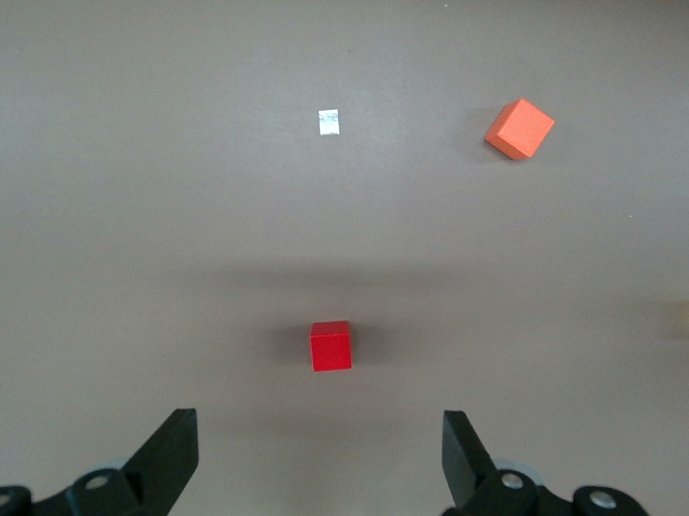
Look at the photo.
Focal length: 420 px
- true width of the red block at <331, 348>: 4.8 cm.
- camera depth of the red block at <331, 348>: 52.2 cm.
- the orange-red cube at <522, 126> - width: 5.9 cm.
